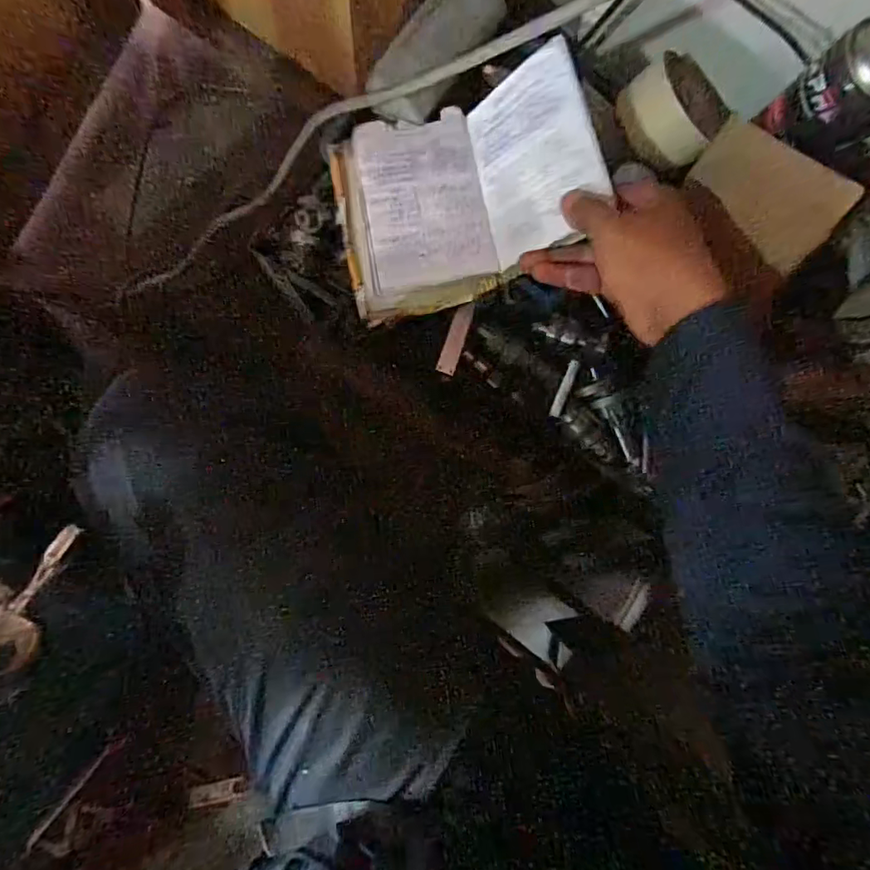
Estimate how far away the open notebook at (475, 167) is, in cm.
44.9
